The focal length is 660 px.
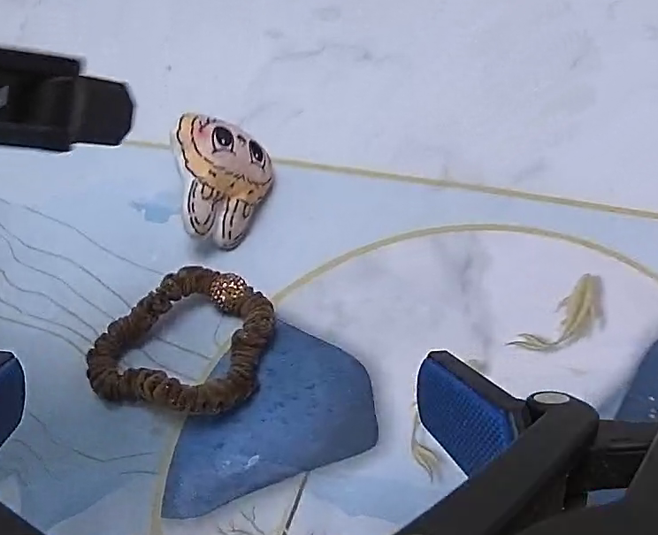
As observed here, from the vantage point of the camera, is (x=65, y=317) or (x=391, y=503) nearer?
(x=391, y=503)

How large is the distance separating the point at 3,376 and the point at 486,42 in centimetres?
34.2

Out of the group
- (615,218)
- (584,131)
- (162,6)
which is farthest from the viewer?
(162,6)

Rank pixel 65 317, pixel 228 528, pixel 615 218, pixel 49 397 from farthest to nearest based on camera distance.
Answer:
1. pixel 615 218
2. pixel 65 317
3. pixel 49 397
4. pixel 228 528

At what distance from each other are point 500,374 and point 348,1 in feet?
0.861

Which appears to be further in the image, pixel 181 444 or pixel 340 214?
pixel 340 214

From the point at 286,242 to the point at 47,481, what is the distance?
144 mm

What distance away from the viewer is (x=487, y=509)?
70 mm

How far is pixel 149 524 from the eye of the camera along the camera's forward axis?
0.723ft

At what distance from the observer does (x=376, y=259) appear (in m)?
0.286

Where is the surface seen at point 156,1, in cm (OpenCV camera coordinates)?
(-11.4, -18.0, 41.1)

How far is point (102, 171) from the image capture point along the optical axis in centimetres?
32.2

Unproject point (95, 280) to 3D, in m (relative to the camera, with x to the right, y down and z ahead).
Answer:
(-0.104, 0.007, 0.282)

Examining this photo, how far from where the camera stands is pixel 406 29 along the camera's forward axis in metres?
0.380

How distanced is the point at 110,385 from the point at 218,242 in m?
0.080

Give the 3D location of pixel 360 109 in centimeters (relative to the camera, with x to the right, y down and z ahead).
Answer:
(1.7, -8.2, 34.0)

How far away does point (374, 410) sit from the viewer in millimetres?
246

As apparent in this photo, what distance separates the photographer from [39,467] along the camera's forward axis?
9.12 inches

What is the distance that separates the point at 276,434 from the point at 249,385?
0.021 meters

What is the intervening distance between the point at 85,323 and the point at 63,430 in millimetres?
50

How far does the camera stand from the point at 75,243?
29.5cm

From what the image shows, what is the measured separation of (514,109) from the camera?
337 mm

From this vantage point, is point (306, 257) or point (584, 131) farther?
point (584, 131)
